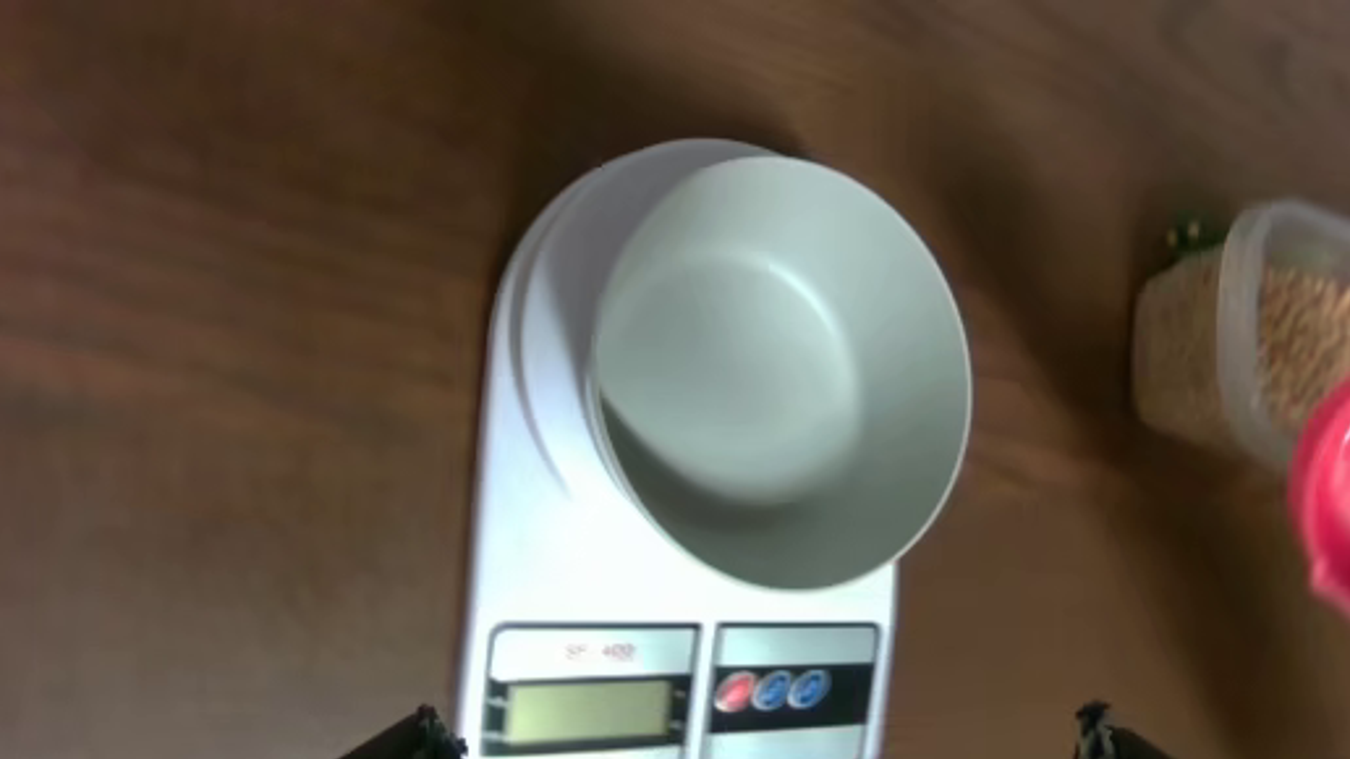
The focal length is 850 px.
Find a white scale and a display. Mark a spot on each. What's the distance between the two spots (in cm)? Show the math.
White scale: pixel (673, 684), depth ≈ 27.9 cm
Display: pixel (555, 710), depth ≈ 26.1 cm
Offset across the image ≈ 3.4 cm
Depth offset = 27.9 - 26.1 = 1.8 cm
Total distance = sqrt(offset across the image^2 + depth offset^2) = sqrt(3.4^2 + 1.8^2) = 3.8 cm
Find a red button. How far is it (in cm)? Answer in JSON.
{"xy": [731, 697], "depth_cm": 29.1}
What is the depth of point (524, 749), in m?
0.257
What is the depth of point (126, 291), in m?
0.225
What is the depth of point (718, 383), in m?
0.266
